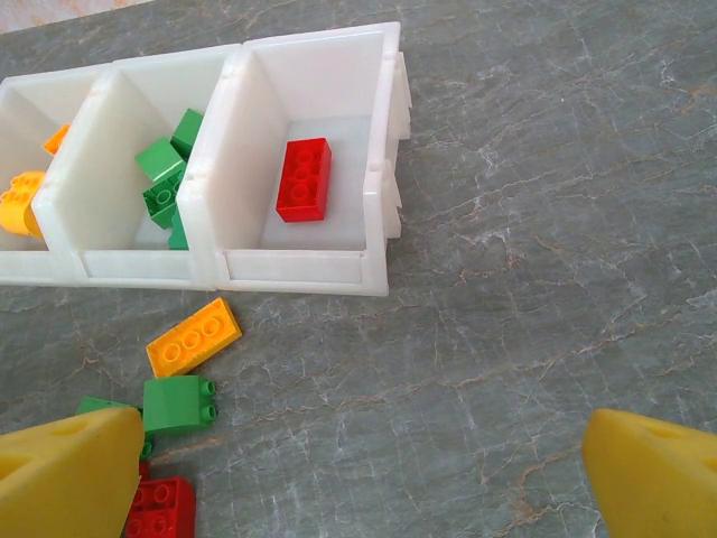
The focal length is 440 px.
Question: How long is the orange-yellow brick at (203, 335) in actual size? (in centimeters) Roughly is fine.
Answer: 7

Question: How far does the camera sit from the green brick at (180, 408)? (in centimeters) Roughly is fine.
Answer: 27

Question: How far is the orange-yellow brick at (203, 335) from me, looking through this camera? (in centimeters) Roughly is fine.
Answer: 31

